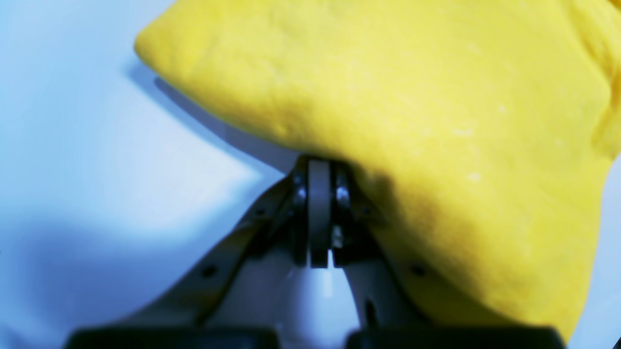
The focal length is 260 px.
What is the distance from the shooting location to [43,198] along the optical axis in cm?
11.6

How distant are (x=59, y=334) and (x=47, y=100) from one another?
0.104m

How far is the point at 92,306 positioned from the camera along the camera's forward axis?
0.116 metres

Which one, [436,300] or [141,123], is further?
[141,123]

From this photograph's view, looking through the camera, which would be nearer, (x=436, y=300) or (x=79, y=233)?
(x=436, y=300)

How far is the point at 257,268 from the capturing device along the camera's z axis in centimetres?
7.4

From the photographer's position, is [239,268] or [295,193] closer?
[239,268]

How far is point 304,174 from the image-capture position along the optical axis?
9.8 centimetres

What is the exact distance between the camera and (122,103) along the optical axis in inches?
4.62

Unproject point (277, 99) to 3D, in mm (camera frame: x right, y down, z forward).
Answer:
(-15, -32, 106)

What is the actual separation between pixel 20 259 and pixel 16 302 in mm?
20

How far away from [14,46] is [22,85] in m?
0.018

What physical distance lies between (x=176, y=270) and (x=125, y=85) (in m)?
0.086

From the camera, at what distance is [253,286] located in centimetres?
7.2

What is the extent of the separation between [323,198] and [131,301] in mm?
99

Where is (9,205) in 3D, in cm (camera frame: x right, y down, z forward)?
(-13.8, 1.3, 11.6)

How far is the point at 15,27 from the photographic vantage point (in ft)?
0.372

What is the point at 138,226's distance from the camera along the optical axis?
0.381ft

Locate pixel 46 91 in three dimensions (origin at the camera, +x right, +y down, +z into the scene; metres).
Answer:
(-0.120, -0.038, 0.115)

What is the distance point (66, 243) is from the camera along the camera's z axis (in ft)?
0.379

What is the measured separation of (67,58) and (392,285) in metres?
0.160
